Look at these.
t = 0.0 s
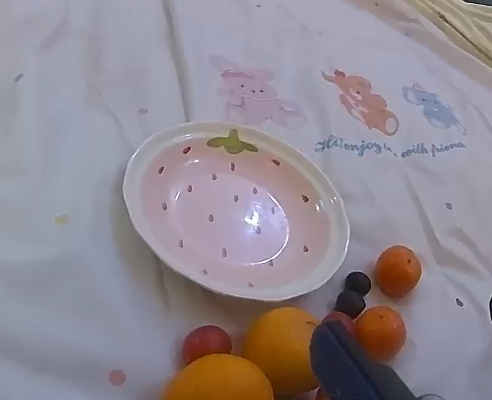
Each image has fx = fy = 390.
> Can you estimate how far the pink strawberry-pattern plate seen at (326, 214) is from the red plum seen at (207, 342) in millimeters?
175 millimeters
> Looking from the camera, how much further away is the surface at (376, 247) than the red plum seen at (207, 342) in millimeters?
127 millimeters
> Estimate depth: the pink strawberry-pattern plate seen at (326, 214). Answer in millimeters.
360 millimeters
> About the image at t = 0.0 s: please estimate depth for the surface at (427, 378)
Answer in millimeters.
265 millimeters
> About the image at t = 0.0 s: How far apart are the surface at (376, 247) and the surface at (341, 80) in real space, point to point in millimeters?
303 millimeters
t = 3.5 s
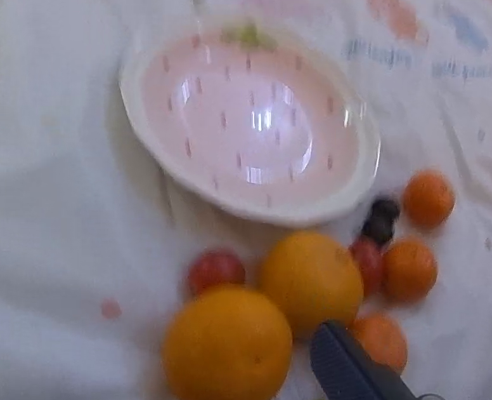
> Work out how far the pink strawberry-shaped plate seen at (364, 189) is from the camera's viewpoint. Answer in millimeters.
263 millimeters
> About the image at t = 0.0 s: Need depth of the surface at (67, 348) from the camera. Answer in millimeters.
207 millimeters
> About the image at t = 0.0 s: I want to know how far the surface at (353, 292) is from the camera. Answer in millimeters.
308 millimeters
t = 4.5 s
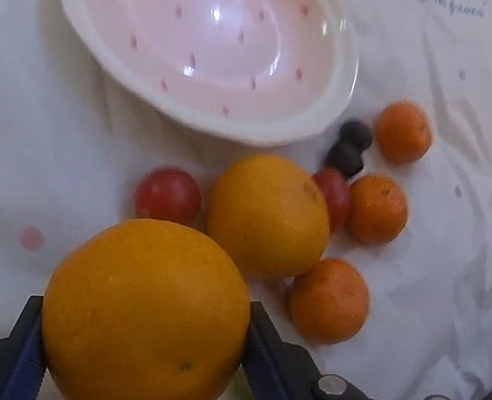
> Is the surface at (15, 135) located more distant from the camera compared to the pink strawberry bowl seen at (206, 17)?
no
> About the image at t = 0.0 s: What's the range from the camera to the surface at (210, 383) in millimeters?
191 millimeters
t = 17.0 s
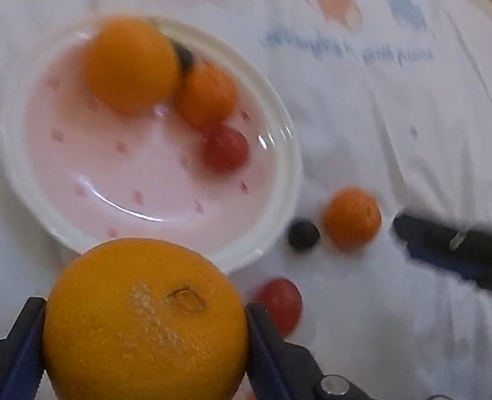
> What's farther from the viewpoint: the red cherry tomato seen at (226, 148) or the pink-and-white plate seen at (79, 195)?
the red cherry tomato
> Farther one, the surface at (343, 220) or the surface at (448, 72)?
the surface at (448, 72)
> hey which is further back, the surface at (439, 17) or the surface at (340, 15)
the surface at (439, 17)
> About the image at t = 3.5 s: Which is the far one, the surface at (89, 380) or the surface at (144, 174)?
the surface at (144, 174)
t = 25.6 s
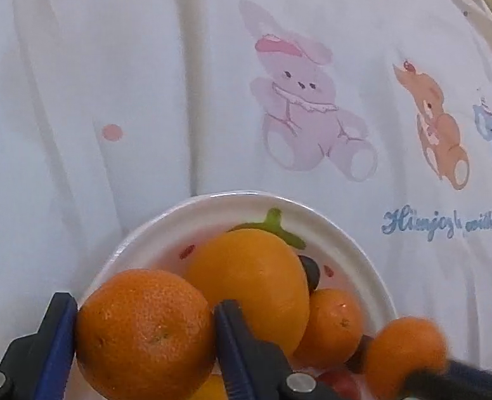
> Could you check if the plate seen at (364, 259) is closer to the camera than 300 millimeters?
yes
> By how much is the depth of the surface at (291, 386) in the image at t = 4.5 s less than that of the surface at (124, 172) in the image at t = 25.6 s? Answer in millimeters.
110 millimeters
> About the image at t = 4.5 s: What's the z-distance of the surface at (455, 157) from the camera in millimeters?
316 millimeters
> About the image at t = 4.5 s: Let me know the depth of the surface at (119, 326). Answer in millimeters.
84 millimeters
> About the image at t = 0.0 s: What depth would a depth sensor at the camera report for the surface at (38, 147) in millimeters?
298 millimeters
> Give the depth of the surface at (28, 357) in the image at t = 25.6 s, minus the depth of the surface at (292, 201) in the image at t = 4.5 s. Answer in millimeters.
-101 millimeters
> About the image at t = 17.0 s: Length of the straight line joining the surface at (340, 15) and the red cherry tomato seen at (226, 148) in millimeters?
261 millimeters
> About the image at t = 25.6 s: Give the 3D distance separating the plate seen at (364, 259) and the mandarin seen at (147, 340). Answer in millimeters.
167 millimeters
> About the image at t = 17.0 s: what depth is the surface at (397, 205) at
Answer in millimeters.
336 millimeters
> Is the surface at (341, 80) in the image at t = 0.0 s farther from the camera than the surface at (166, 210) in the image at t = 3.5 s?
yes
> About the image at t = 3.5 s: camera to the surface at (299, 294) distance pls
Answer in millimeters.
194 millimeters
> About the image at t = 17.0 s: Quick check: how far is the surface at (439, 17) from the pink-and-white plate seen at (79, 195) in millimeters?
588 millimeters
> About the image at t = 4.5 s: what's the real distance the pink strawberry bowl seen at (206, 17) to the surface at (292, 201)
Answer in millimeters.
137 millimeters
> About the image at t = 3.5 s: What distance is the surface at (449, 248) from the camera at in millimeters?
289 millimeters
